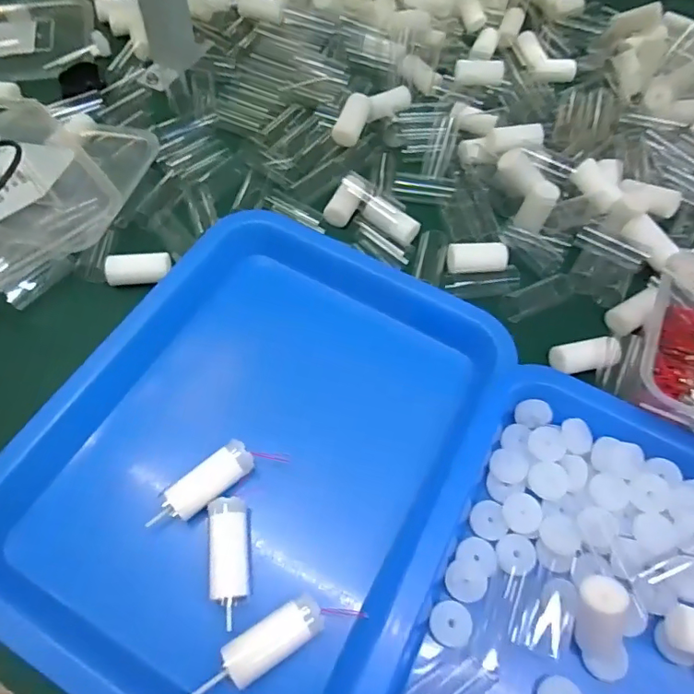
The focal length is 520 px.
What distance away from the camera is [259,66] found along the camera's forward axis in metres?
0.470

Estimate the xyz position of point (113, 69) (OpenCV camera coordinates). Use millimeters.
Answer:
(-210, -250, 462)

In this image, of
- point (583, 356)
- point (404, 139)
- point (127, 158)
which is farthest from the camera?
point (404, 139)

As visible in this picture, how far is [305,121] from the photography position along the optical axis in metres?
0.443

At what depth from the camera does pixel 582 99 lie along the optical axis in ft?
1.491

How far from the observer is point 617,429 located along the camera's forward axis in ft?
1.024

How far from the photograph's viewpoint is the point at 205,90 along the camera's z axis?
453 mm

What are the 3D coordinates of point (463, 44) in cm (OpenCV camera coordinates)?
(11.5, -30.0, 51.6)

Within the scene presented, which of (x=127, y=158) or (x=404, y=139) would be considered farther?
(x=404, y=139)

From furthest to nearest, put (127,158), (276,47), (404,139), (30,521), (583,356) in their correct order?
(276,47), (404,139), (127,158), (583,356), (30,521)

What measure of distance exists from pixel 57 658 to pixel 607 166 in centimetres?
47.1

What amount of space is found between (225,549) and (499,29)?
0.551 m

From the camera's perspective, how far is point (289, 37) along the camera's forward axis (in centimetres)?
48.8

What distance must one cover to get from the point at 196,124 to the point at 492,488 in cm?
36.1

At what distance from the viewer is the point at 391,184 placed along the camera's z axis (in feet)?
1.373

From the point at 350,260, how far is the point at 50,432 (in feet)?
0.702

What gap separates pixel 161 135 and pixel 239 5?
17.8 centimetres

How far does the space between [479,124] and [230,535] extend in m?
0.387

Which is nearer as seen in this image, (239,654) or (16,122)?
(239,654)

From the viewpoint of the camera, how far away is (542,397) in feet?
1.055

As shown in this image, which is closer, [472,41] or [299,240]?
[299,240]

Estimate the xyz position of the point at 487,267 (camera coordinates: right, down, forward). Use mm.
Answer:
(101, -58, 378)

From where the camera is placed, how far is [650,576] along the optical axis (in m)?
0.285
